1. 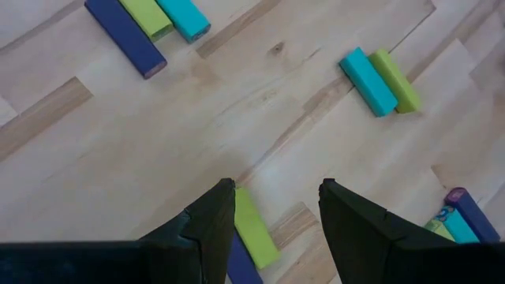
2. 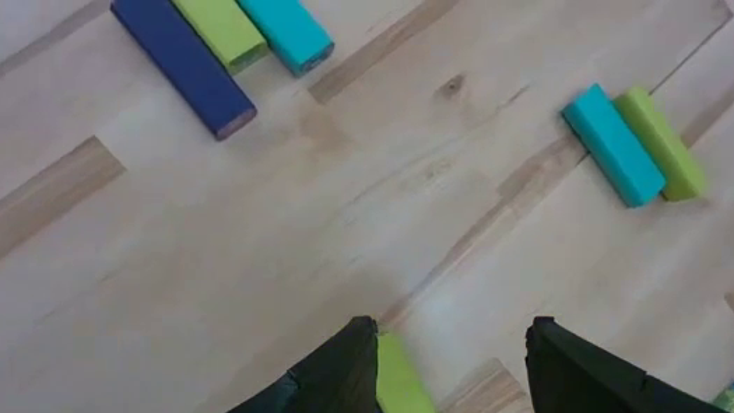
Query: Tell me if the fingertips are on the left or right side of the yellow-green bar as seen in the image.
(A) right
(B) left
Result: A
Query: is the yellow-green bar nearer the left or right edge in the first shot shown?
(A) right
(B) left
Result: B
